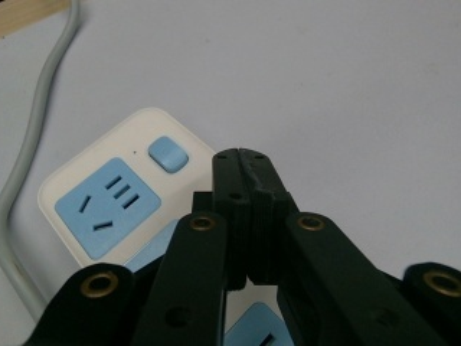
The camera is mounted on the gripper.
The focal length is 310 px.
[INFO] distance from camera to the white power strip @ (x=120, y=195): 129mm
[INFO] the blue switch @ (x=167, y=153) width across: 12mm
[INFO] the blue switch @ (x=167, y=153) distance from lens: 135mm
